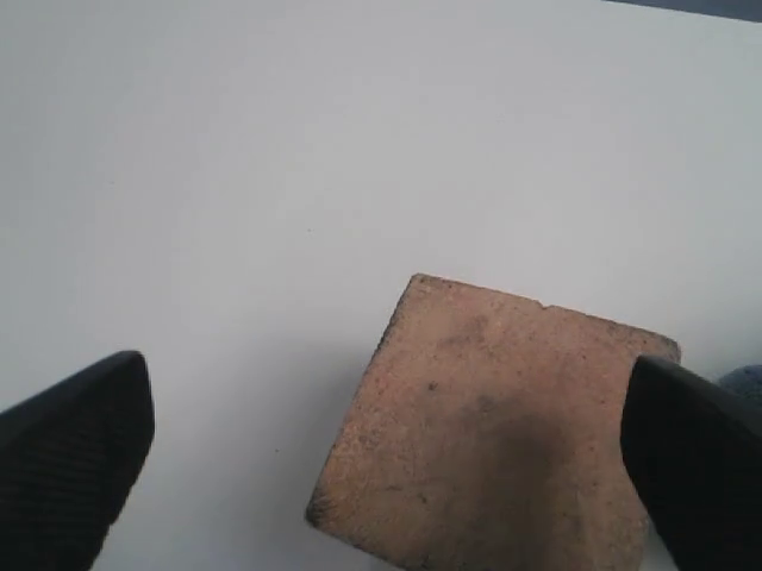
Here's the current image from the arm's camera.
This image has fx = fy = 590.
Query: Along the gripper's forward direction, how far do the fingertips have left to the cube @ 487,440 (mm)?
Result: 16
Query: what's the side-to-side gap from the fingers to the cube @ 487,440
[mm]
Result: right by 24
